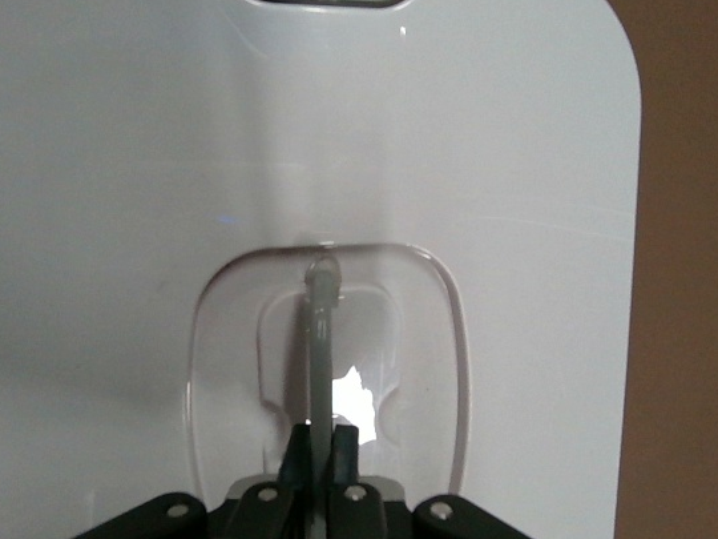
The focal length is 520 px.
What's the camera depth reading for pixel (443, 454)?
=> 21.2 cm.
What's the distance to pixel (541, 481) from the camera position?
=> 22.1 cm.
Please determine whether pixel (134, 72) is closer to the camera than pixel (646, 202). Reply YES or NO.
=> YES.
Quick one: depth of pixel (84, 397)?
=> 17.7 cm.
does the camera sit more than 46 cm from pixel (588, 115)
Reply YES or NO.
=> NO.
